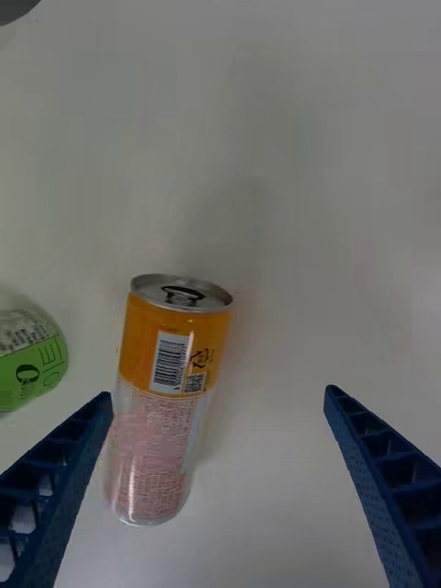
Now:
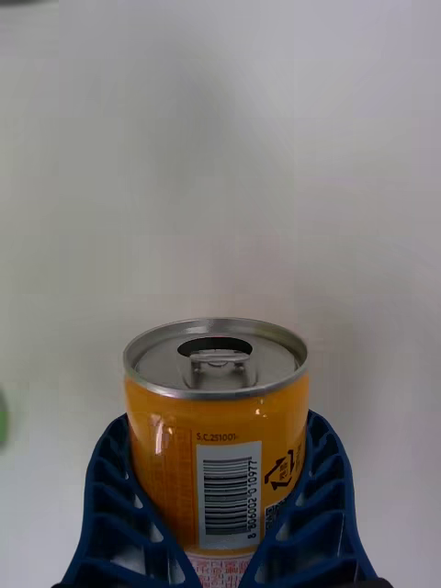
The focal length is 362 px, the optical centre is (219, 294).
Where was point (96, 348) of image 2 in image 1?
[115, 281]
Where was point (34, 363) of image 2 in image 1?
[74, 301]
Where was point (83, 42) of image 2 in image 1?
[54, 34]
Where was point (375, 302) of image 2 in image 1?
[319, 198]
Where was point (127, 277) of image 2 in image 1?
[125, 219]
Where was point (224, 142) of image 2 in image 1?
[176, 90]
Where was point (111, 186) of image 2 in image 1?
[99, 149]
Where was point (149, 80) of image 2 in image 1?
[109, 52]
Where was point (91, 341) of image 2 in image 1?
[110, 276]
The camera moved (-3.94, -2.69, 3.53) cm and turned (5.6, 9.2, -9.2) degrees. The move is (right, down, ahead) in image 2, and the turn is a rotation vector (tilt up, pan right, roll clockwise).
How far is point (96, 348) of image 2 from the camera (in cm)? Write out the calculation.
Match in image 1: (115, 281)
Lens distortion: small
Corrected for the turn = (115, 281) rotated by (-5.6, -9.2, 9.2) degrees = (50, 294)
Shift in y = 294 - 348 = -54 px
Pixels from centre = 294 - 294 = 0 px
Depth = (focal length × move down - pixels from centre × move ahead) / shift = (362 × (-2.69) - 0 × 3.53) / (-54) = (-973.78 - 0) / (-54) = -973.78 / (-54) = 18.0 cm
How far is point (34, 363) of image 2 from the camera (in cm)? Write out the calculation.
Match in image 1: (74, 301)
Lens distortion: small
Corrected for the turn = (74, 301) rotated by (-5.6, -9.2, 9.2) degrees = (-1, 308)
Shift in y = 308 - 363 = -55 px
Pixels from centre = 308 - 294 = 14 px
Depth = (focal length × move down - pixels from centre × move ahead) / shift = (362 × (-2.69) - 14 × 3.53) / (-55) = (-973.78 - 49.42) / (-55) = -1023.2 / (-55) = 18.6 cm
